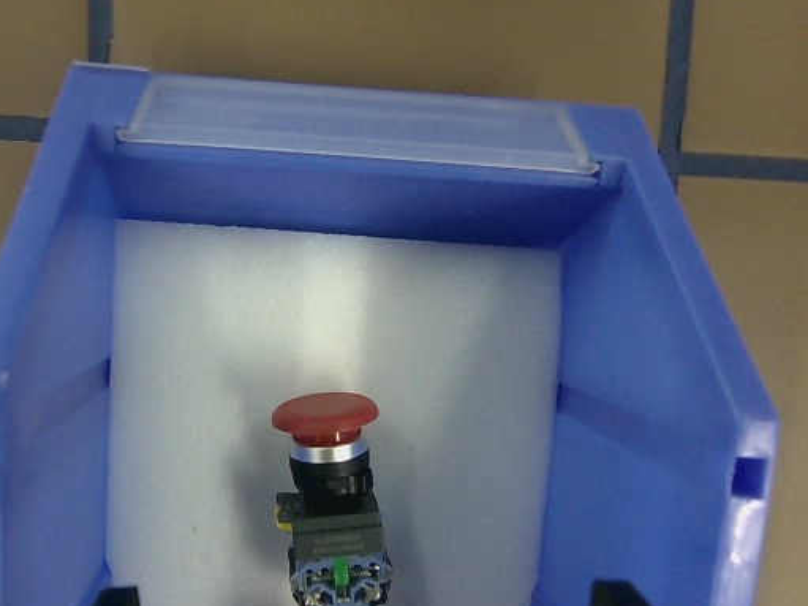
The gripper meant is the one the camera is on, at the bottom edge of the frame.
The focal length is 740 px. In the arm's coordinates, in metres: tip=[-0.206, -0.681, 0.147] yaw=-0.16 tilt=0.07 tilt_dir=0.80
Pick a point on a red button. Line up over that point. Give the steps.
Red button: pixel (323, 420)
Going straight down, the gripper lands at: (329, 486)
Error right in the image: about -0.002 m
Error up in the image: about 0.024 m
Image right, in the arm's axes = (cos(yaw), sin(yaw)) = (cos(-0.16), sin(-0.16)) = (0.987, -0.159)
Image up, in the arm's axes = (-sin(yaw), cos(yaw)) = (0.159, 0.987)
Move = error right * image right + error up * image up = -0.002 * (0.987, -0.159) + 0.024 * (0.159, 0.987) = (0.002, 0.024) m
New position = tip + move = (-0.206, -0.681) + (0.002, 0.024) = (-0.204, -0.657) m
Distance to move = sqrt(0.002^2 + 0.024^2) = 0.024 m
Lined up to begin with (within 0.02 m)? 0.024 >= 0.02, so no
